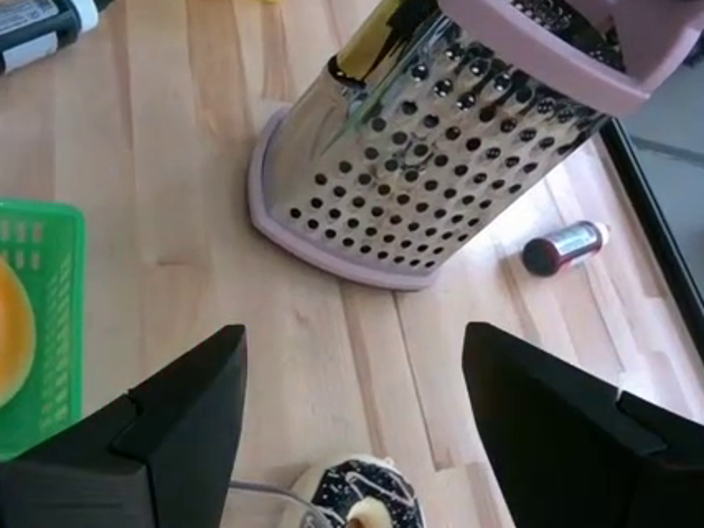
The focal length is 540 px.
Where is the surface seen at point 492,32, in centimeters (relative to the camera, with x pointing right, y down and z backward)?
(5.6, -9.3, -21.8)

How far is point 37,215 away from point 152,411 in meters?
0.207

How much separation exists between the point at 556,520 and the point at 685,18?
0.777 ft

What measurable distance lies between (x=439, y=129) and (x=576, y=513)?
21.5 cm

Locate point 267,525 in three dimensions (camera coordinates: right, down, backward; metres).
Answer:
(-0.045, 0.139, -0.283)

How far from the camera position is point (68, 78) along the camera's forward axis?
1.087 ft

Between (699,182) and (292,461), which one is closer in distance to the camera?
(292,461)

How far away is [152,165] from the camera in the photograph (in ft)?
1.106

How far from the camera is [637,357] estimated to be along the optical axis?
50.8cm

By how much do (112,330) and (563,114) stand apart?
25.2cm

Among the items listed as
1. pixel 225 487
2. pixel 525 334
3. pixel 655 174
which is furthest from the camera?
pixel 655 174

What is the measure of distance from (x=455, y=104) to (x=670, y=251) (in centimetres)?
45.4

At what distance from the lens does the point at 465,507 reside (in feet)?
1.148

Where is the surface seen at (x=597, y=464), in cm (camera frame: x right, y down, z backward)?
(3.0, 2.4, -6.7)

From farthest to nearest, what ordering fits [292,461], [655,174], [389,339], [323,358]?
[655,174] → [389,339] → [323,358] → [292,461]

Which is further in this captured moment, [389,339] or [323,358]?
[389,339]

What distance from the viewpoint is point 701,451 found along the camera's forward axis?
0.200 feet

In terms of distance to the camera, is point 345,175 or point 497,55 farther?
point 345,175

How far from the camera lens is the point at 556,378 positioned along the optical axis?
8.0cm

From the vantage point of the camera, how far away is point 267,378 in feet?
1.042

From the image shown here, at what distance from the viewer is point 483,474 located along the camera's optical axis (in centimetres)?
36.8

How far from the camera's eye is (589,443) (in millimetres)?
68

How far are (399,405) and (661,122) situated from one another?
3020mm
